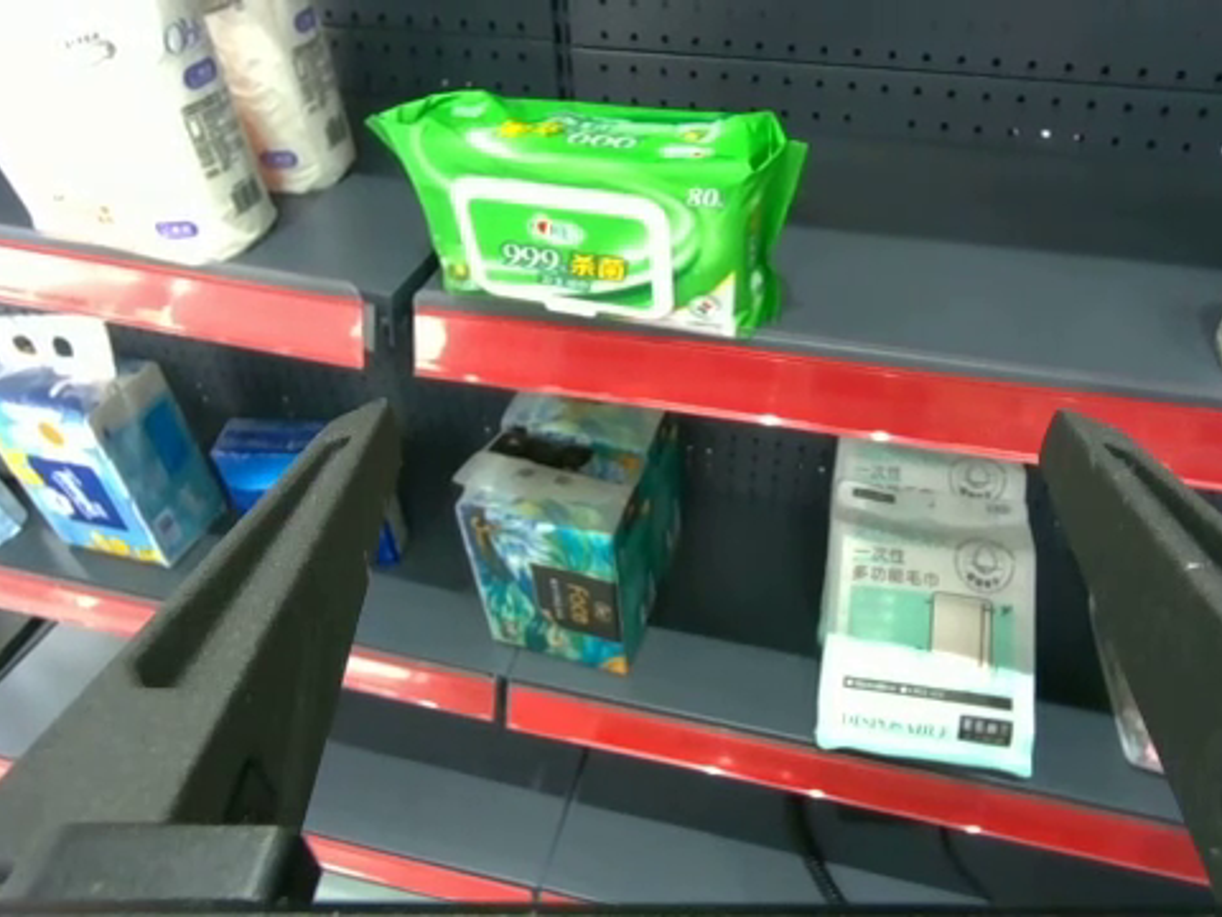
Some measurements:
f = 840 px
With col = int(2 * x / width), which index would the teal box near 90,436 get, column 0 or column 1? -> Column 0
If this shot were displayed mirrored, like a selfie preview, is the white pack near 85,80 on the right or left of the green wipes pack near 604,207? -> Right
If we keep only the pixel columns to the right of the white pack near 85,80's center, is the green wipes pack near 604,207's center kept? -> Yes
